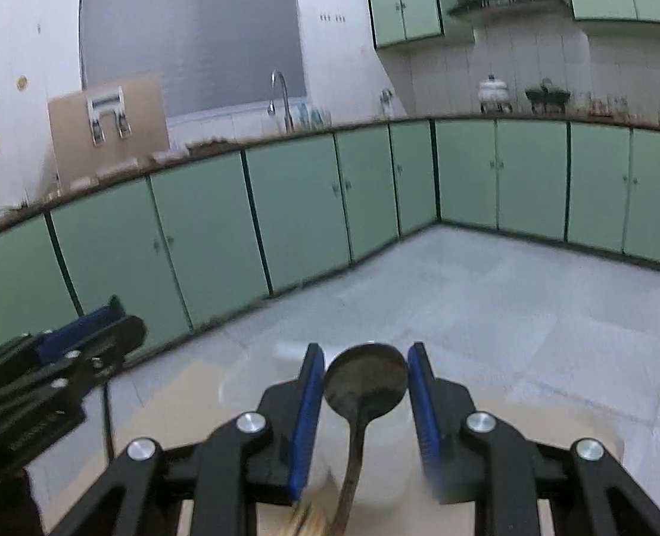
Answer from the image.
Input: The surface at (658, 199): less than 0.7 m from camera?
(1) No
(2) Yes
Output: 1
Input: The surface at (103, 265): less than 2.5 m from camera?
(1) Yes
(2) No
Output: 1
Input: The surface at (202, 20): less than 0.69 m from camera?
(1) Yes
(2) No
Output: 2
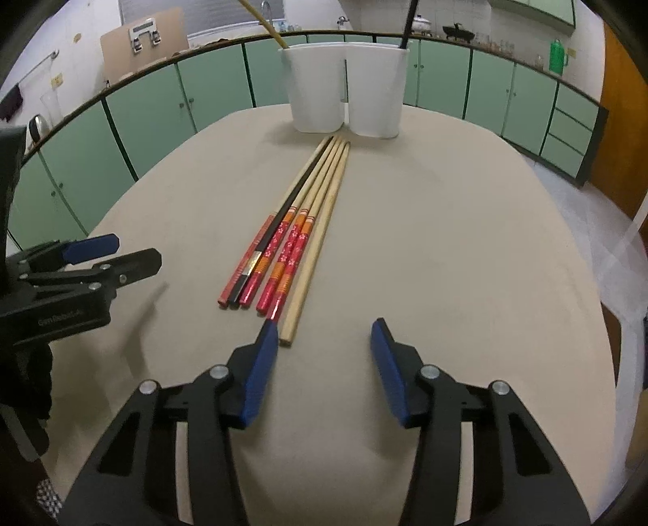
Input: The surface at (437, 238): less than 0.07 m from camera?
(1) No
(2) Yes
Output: 1
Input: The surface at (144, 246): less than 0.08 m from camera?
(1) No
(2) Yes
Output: 1
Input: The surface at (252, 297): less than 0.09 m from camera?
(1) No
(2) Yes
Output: 1
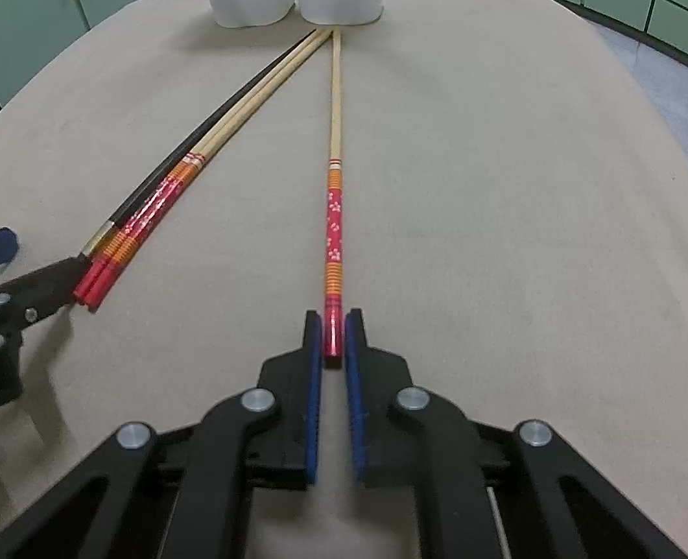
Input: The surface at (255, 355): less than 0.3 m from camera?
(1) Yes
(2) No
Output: 1
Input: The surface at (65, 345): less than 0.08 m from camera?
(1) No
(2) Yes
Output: 1
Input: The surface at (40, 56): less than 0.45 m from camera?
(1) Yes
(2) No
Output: 2
